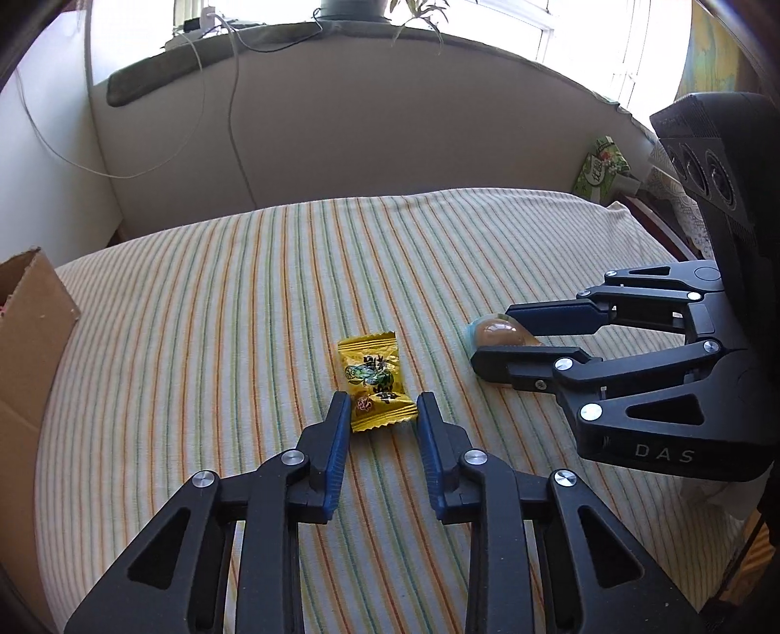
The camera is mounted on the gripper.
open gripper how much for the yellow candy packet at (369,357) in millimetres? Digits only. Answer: 23
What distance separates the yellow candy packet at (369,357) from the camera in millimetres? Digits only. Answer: 132
